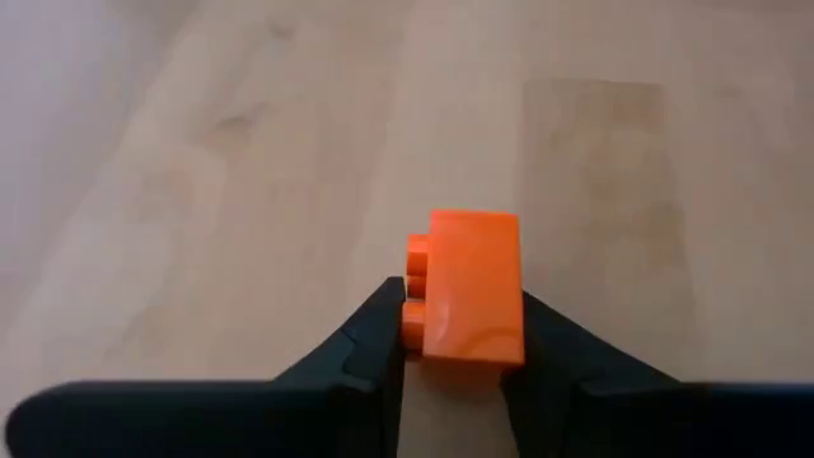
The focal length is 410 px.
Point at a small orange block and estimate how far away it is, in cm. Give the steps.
Location: (464, 256)
Opposite edges: (413, 298), (520, 298)
Size in pixels = 520 - 413 = 107 px
Physical size ≈ 2.3 cm
Depth = focal length * physical size / size in pixels = 410 * 2.3 / 107 = 8.8 cm
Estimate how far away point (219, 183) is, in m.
0.14
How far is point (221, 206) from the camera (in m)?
0.13
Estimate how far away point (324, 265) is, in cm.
12.0
